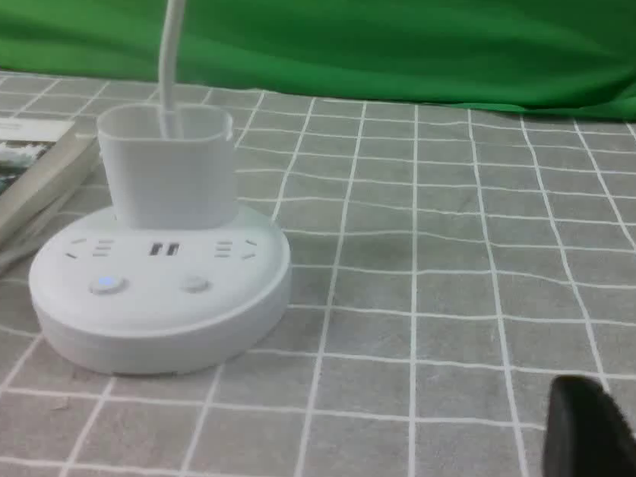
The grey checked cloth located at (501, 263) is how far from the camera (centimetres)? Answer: The grey checked cloth located at (501, 263) sits about 43.1cm away.
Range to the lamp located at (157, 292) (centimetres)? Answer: Looks like 35.7cm.
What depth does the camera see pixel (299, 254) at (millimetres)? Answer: The depth is 440mm.
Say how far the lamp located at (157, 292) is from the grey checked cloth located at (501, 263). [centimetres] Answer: Just about 21.0cm.
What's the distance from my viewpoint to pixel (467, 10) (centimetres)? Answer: Roughly 60.3cm.
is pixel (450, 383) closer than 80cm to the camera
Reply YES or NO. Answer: YES
